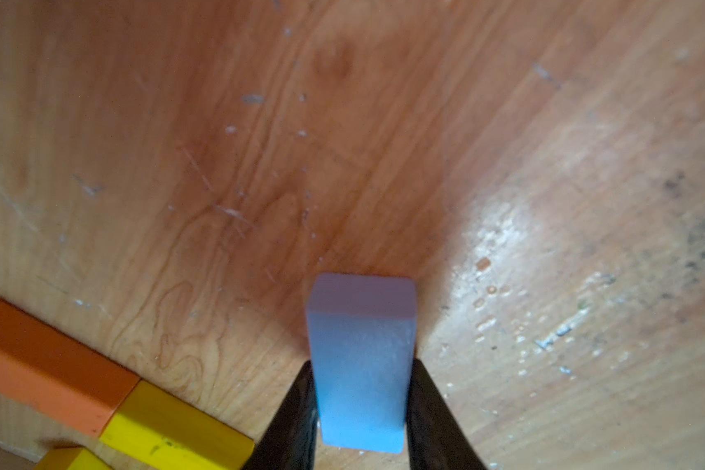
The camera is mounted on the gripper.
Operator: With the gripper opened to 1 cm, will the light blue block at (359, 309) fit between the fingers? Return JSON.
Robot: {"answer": false}
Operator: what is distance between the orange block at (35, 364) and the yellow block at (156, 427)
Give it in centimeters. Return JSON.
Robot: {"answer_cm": 5.0}
